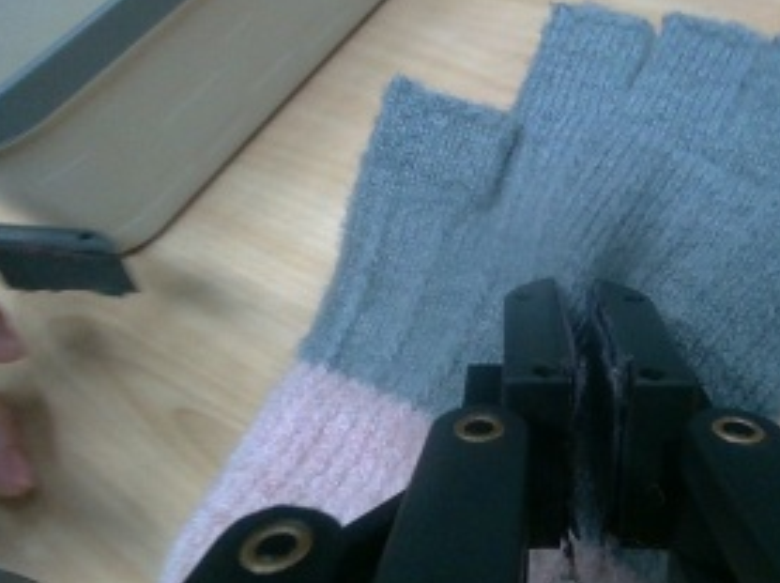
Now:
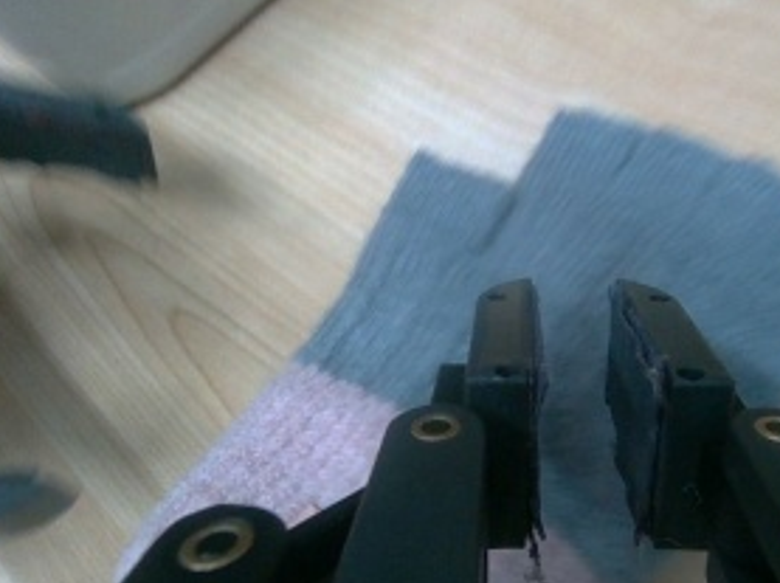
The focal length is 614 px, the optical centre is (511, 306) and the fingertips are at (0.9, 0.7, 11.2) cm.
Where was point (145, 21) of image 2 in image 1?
[138, 190]
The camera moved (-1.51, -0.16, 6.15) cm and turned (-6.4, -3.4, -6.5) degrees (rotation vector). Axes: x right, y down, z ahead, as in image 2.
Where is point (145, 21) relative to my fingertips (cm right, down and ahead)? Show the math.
Match in image 1: (138, 190)
Lens distortion: small
With the camera's turn undone = (138, 190) rotated by (6.4, 3.4, 6.5) degrees = (195, 82)
Disparity in y = 82 − 21 = 61 px
Pixels from centre = 82 − 306 = -224 px
Depth = (focal length × move down − pixels from centre × move ahead) ÷ disparity = (614 × (-0.16) − (-224) × 6.15) ÷ 61 = (-98.24 − (-1377.6)) ÷ 61 = 1279.36 ÷ 61 = 21.0 cm
Right of the camera ≈ -12.7 cm
Down from the camera ≈ -9.9 cm
Offset = (right, down, depth) − fingertips = (-12.7, -9.9, 21.0) − (0.9, 0.7, 11.2) = (-13.6, -10.6, 9.8) cm
Between the fingers? no
